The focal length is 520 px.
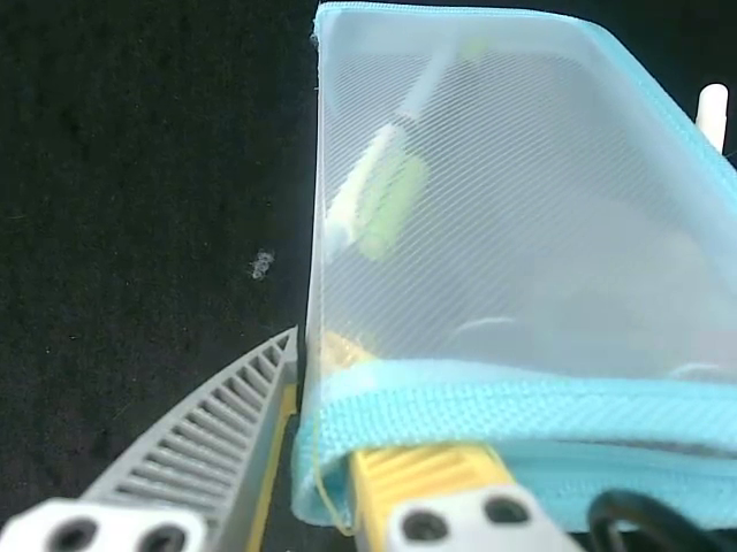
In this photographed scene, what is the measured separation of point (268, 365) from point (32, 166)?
0.20 m

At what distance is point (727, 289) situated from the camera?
183mm

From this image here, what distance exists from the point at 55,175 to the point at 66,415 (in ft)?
0.38

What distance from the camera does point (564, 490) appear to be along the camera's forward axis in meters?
0.12

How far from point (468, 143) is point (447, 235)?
4.6 cm

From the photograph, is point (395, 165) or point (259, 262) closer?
point (395, 165)

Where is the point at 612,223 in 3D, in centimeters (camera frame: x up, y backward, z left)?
(1.7, -19.6, -9.6)

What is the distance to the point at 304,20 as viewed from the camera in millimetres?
246

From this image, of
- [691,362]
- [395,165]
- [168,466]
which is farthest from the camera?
[395,165]

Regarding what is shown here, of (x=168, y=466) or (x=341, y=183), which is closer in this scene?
(x=168, y=466)

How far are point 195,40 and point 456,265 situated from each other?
167 millimetres

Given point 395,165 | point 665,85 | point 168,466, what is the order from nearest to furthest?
point 168,466
point 395,165
point 665,85

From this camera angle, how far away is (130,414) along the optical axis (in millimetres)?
255

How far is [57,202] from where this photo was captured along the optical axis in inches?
9.90

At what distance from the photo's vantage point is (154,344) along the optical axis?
0.831ft

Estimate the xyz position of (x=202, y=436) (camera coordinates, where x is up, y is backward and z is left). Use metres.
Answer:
(-0.030, -0.095, 0.028)

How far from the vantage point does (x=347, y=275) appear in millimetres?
169

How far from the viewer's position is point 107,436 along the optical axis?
0.839ft

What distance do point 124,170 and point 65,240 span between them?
0.04 meters

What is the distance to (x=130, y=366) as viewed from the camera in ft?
0.83

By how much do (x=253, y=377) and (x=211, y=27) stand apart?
19.5 cm

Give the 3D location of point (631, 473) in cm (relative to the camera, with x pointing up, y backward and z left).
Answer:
(-4.8, -12.3, -6.5)

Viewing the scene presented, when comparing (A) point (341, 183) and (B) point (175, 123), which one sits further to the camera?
(B) point (175, 123)
